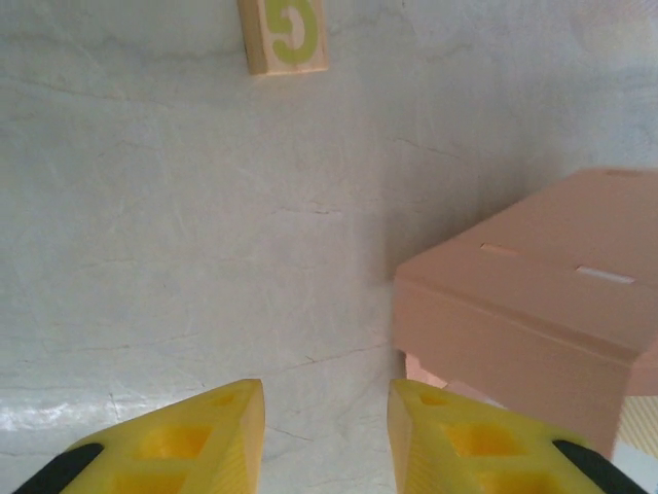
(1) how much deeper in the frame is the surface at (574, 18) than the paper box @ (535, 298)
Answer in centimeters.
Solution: 12.6 cm
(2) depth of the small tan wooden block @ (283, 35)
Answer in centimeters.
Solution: 14.9 cm
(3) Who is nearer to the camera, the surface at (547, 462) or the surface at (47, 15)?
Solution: the surface at (547, 462)
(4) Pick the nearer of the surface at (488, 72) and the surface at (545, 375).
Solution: the surface at (545, 375)
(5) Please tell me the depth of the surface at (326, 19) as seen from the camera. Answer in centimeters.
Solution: 17.4 cm
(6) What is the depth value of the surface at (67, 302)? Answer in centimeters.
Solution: 13.9 cm
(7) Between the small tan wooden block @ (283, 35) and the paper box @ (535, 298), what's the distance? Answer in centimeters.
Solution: 14.5 cm
